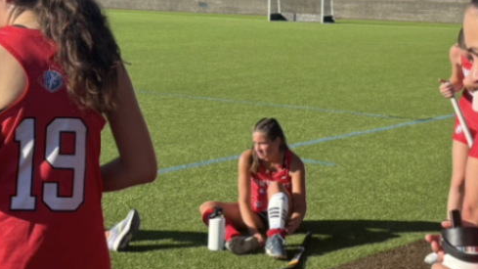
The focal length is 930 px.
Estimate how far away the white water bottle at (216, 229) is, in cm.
684.4
